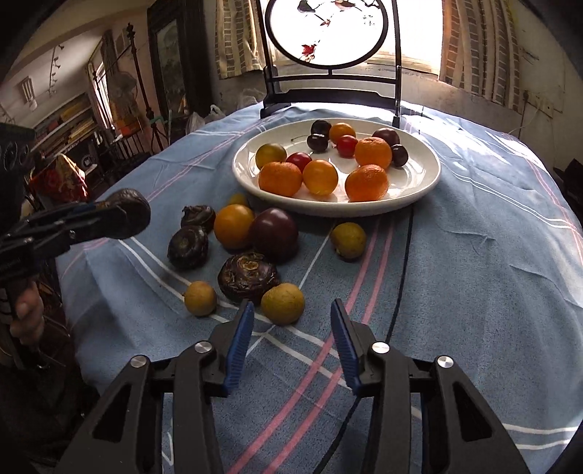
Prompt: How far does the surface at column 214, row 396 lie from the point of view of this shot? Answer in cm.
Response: 6.4 cm

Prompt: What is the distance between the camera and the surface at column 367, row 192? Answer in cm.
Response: 18.6 cm

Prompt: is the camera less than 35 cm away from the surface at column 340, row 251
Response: yes

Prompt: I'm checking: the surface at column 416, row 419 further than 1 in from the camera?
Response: yes

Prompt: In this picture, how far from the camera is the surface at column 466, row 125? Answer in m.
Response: 0.435 m

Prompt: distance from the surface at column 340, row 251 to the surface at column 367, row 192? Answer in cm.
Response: 6.2 cm

